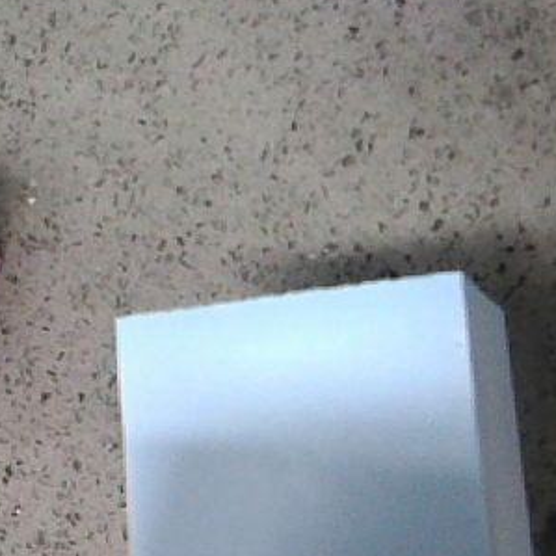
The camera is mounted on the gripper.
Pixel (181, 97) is 0.0 cm above the floor.
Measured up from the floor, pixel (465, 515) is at 6.2 cm.
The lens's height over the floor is 19.7 cm.
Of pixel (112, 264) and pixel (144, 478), pixel (112, 264) is lower.
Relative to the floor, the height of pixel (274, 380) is 6.2 cm.
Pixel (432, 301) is 6.2 cm above the floor.
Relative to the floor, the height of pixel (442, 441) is 6.2 cm.
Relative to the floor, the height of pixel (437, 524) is 6.2 cm.
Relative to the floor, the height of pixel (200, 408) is 6.2 cm.
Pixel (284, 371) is 6.2 cm above the floor.
